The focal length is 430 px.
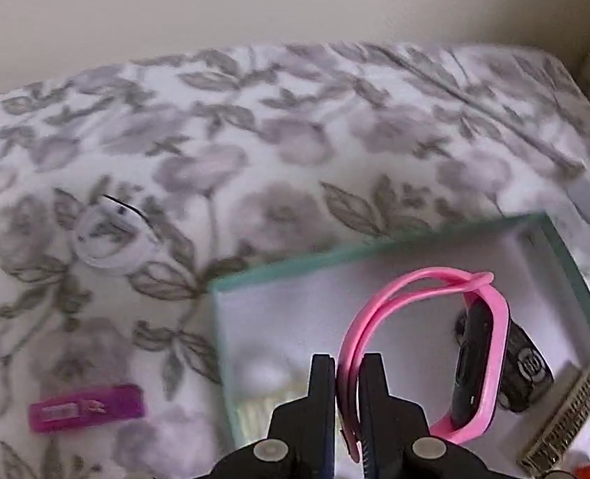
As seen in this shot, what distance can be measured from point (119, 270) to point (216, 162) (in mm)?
108

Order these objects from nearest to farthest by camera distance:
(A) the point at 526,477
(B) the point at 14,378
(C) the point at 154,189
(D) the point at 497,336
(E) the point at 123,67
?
1. (D) the point at 497,336
2. (A) the point at 526,477
3. (B) the point at 14,378
4. (C) the point at 154,189
5. (E) the point at 123,67

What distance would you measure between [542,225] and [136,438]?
298 mm

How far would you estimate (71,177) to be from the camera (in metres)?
0.32

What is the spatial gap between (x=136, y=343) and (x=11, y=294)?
4.52 inches

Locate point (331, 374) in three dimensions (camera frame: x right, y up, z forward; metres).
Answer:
(0.009, -0.036, 0.108)

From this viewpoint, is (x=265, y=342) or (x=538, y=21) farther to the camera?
(x=538, y=21)

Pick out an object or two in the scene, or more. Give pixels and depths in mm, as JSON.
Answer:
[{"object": "white disc", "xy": [111, 234], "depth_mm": 288}, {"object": "purple stick", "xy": [86, 408], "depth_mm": 215}, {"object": "pink smartwatch", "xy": [469, 356], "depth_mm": 119}]

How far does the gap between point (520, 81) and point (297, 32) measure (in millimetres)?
240

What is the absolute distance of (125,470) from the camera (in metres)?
0.21

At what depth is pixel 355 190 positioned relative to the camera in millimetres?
305

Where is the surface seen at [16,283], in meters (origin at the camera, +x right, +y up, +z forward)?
(-0.207, -0.029, 0.267)

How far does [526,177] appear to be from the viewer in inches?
12.41

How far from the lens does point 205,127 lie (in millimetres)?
339

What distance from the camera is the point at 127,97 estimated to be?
0.36m

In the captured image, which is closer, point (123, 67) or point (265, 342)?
point (265, 342)

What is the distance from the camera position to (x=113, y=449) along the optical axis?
21.3 cm

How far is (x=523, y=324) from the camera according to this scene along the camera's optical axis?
0.25m
